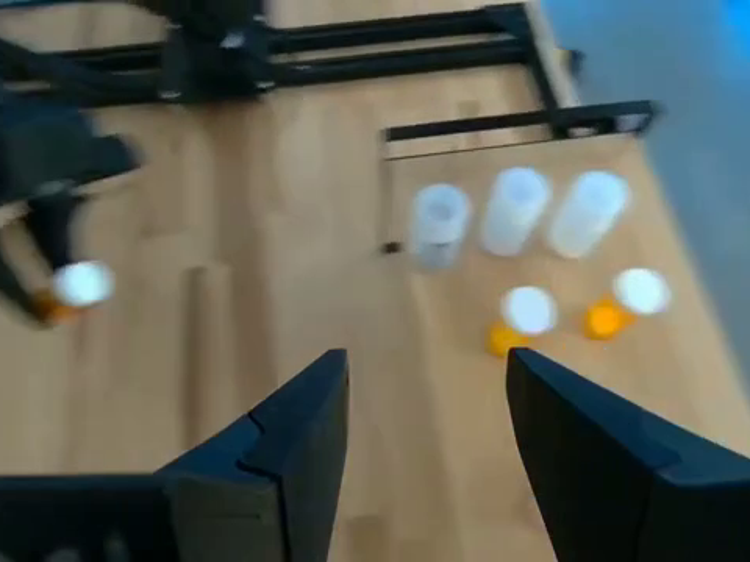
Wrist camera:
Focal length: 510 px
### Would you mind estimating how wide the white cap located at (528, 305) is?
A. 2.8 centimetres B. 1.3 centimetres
A.

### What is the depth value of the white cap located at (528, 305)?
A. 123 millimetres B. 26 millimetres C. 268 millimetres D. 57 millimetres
C.

